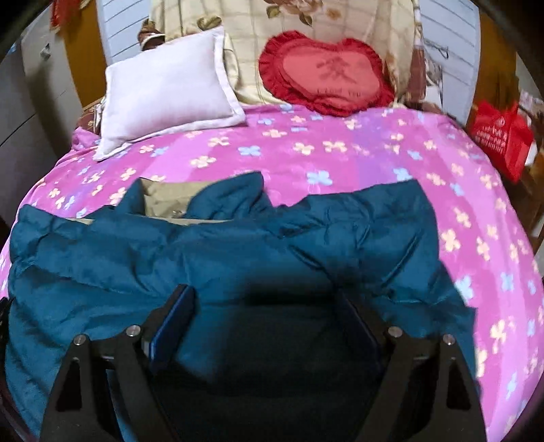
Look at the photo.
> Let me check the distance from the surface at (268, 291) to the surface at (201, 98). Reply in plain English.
Looks like 19.7 in.
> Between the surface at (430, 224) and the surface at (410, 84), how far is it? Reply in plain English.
Estimated: 26.2 in.
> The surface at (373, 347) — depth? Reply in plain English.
Close to 2.5 in.
